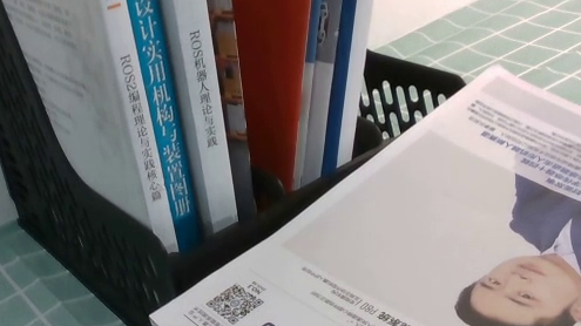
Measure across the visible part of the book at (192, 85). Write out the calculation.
True span ≈ 2.1 cm
Edge pixels: (176, 88), (218, 81)
Span in pixels = √((218 − 176)² + (88 − 81)²) = 43 px
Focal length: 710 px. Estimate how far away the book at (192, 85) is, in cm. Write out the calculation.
Distance = focal length × true span / span in pixels = 710 × 2.1 / 43 = 34.7 cm
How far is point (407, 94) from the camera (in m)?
0.523
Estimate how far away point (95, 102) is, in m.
0.363
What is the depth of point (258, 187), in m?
0.418
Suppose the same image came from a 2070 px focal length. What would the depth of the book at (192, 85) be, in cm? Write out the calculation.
Distance = focal length × true span / span in pixels = 2070 × 2.1 / 43 = 101.1 cm
